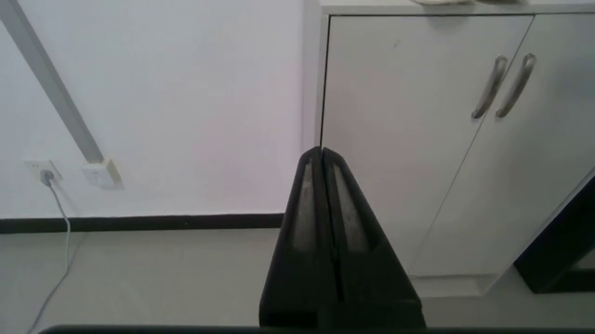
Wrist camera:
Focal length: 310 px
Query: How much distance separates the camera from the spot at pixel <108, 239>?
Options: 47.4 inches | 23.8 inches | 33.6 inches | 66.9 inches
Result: 33.6 inches
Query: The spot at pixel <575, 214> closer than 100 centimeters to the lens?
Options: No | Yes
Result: Yes
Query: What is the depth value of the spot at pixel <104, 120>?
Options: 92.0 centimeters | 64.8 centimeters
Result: 64.8 centimeters
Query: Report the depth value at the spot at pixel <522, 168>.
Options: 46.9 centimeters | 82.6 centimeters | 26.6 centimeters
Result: 46.9 centimeters
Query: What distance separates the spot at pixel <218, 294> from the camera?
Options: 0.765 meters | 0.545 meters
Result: 0.765 meters
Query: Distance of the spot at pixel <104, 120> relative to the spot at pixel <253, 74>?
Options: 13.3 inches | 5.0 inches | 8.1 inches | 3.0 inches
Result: 13.3 inches
